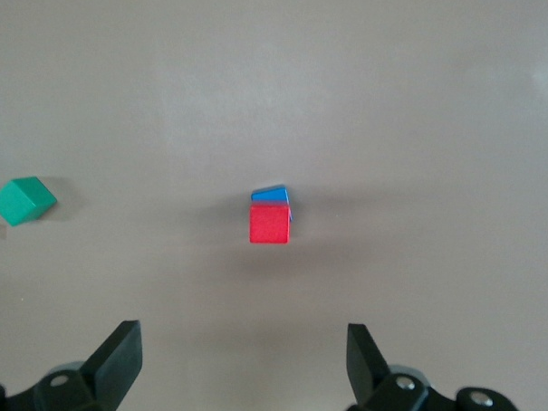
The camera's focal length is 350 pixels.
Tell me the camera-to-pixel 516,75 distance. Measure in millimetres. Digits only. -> 508
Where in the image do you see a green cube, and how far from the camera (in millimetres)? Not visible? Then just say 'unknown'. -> 23,201, 478 mm
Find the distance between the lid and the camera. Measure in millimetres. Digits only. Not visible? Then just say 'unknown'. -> unknown
